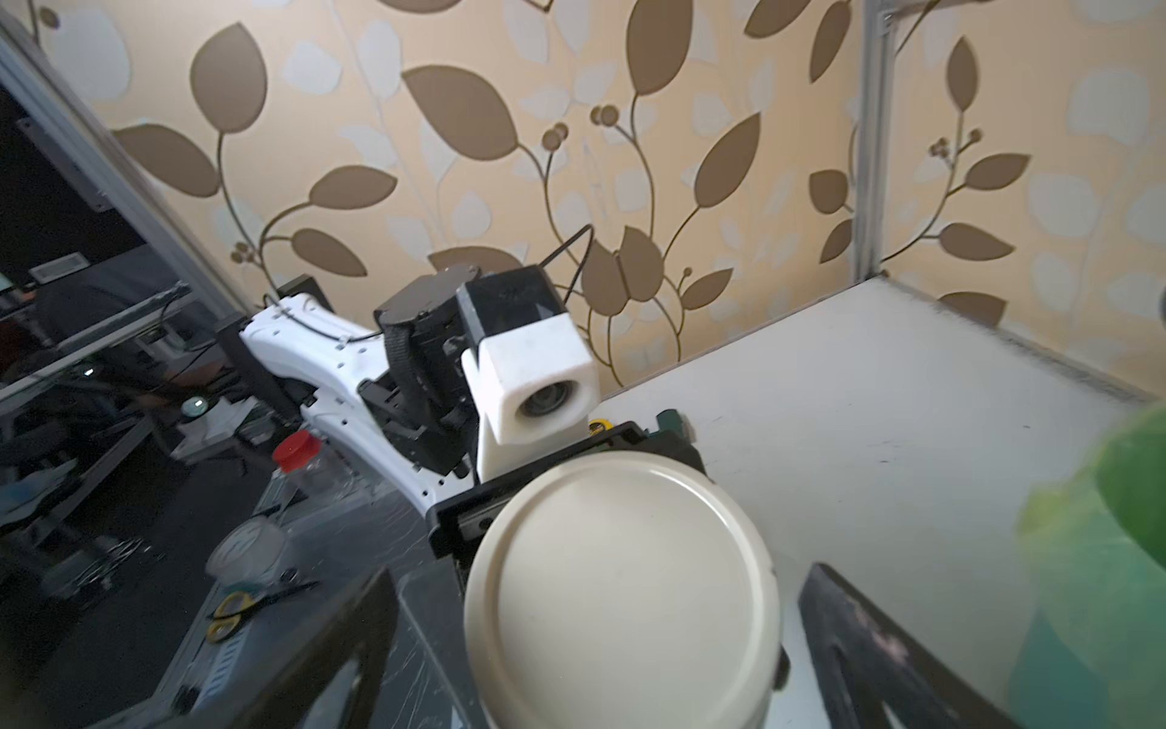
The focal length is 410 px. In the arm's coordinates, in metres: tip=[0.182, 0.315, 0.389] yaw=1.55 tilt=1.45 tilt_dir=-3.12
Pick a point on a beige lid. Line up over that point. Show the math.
Beige lid: pixel (620, 567)
Spot straight below the gripper: (607, 610)
Gap right in the picture ≈ 0.004 m
Gap up in the picture ≈ 0.009 m
Picture right, in the arm's axes = (cos(yaw), sin(yaw)) = (cos(1.55), sin(1.55)) = (0.021, 1.000)
Picture up, in the arm's axes = (-sin(yaw), cos(yaw)) = (-1.000, 0.021)
Move = gap right × picture right + gap up × picture up = 0.004 × (0.021, 1.000) + 0.009 × (-1.000, 0.021) = (-0.009, 0.004) m
Goal = tip + move = (0.182, 0.315) + (-0.009, 0.004) = (0.173, 0.319) m
Distance to move = √((-0.009)² + 0.004²) = 0.010 m
Lined up before moving (within 0.02 m)? 0.010 < 0.02, so yes
